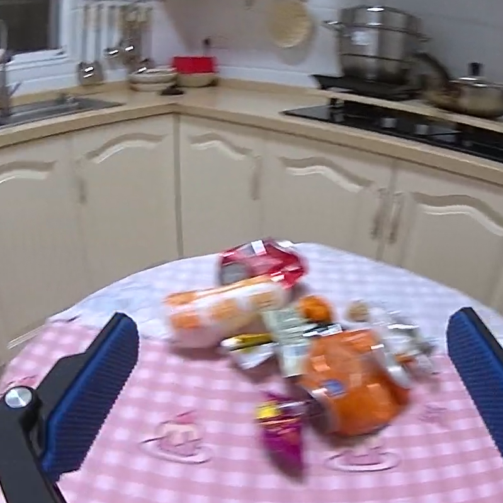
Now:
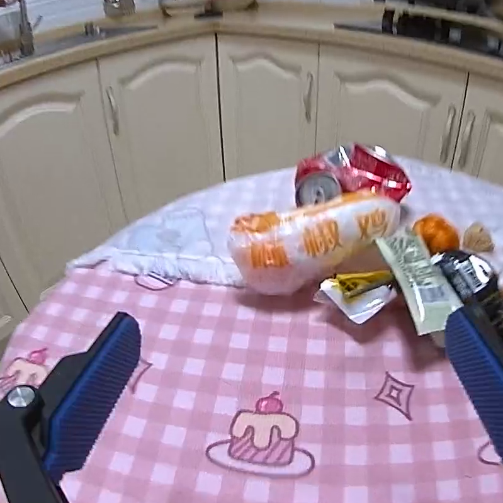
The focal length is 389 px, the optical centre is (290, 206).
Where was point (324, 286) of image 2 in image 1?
[224, 343]
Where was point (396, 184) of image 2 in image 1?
[297, 268]
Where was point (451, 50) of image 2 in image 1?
[383, 137]
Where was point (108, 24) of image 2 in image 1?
[81, 93]
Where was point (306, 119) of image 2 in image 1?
[252, 197]
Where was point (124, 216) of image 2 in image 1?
[87, 278]
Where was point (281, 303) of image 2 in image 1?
[198, 353]
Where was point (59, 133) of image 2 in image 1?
[32, 198]
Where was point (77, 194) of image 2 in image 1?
[45, 255]
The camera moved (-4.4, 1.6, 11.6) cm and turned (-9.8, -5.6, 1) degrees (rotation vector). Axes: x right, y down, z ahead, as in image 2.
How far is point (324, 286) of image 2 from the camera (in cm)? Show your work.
Same point in image 1: (224, 343)
Lens distortion: too large to triangulate
Depth ≈ 24.4 cm
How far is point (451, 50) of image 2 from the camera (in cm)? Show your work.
Same point in image 1: (383, 137)
Lens distortion: too large to triangulate
Depth ≈ 78.1 cm
